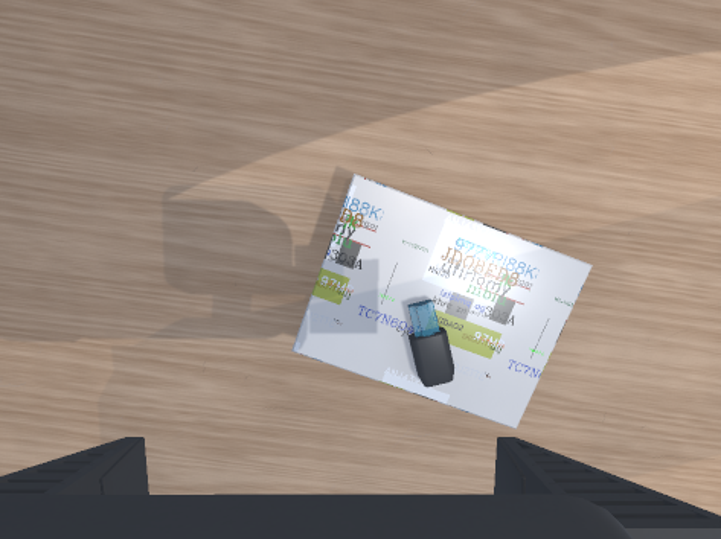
> The plug, left of the hand or right of it?
right
> Give me the side offset to the box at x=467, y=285, measured from the fingertips.
right: 6.0 cm
> would 20 cm of forward travel leave the gripper short of the box
nope
> Tell me how much farther the gripper must advance to line up with the plug.
11.1 cm
